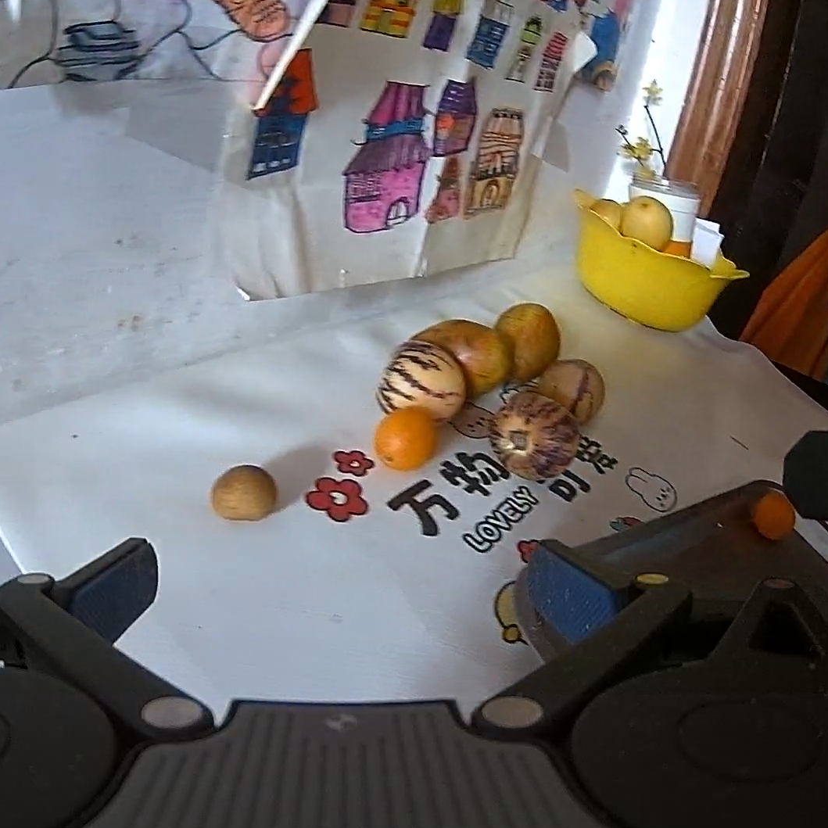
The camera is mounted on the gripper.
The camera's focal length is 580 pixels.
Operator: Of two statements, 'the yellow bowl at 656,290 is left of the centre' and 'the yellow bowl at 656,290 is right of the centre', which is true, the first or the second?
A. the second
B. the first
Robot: A
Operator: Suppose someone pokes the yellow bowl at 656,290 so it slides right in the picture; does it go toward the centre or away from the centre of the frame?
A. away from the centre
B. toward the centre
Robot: A
